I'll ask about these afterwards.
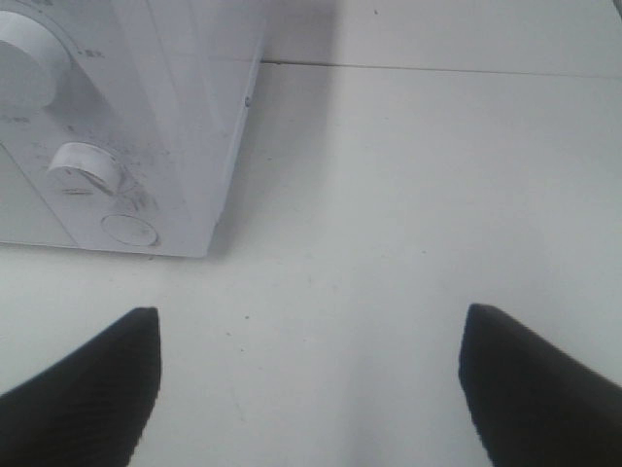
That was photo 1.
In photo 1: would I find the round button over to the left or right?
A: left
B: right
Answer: A
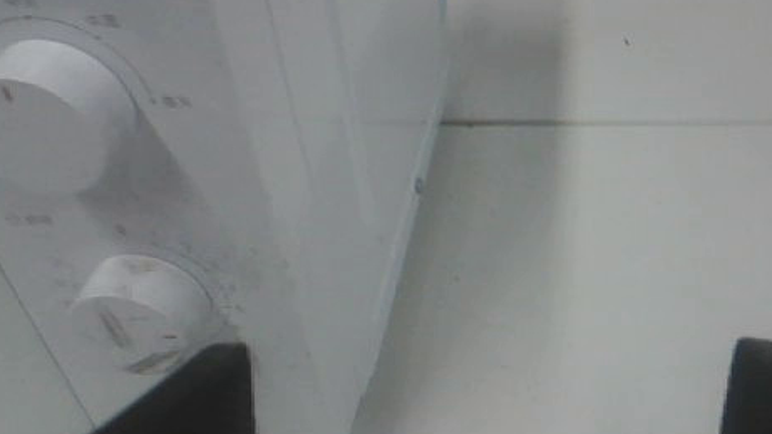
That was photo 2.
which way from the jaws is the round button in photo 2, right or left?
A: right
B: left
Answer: B
